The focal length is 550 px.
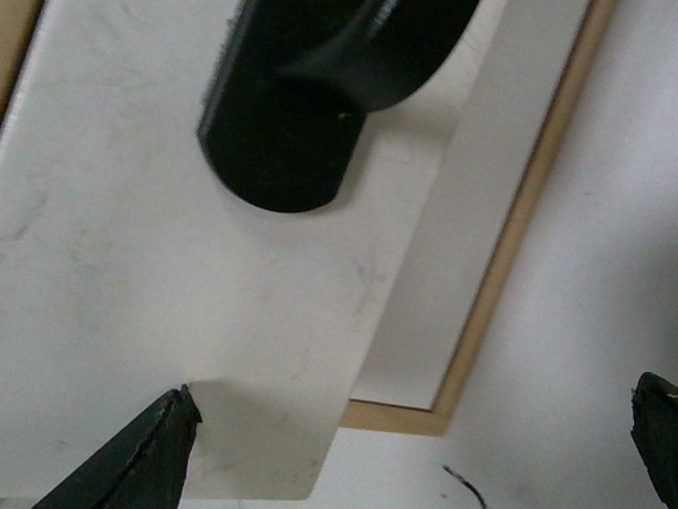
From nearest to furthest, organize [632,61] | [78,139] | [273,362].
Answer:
1. [78,139]
2. [273,362]
3. [632,61]

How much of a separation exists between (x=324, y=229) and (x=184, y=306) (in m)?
0.028

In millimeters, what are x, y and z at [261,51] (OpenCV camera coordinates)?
(-11, -29, 80)

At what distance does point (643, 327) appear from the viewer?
191mm

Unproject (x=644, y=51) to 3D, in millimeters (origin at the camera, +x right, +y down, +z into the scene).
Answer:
(126, -84, 224)

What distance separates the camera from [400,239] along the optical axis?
0.108m

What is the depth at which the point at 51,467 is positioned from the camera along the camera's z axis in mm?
96

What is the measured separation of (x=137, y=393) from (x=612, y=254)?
181mm

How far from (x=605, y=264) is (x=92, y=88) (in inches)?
7.51

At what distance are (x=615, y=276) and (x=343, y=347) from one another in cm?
14.0

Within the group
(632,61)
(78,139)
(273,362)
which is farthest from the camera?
(632,61)

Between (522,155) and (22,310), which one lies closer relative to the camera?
(22,310)

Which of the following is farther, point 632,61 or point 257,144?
point 632,61

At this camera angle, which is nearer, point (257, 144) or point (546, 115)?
point (257, 144)

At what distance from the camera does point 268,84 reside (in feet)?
0.269

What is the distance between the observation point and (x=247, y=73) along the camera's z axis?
3.19 inches

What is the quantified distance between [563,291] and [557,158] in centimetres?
6.3

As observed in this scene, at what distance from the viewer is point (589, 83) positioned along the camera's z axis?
241mm

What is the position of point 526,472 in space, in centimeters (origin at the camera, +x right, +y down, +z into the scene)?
(7.3, 8.5, 21.0)

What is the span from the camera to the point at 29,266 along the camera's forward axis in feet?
0.284

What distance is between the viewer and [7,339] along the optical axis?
88 mm

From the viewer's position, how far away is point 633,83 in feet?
0.733
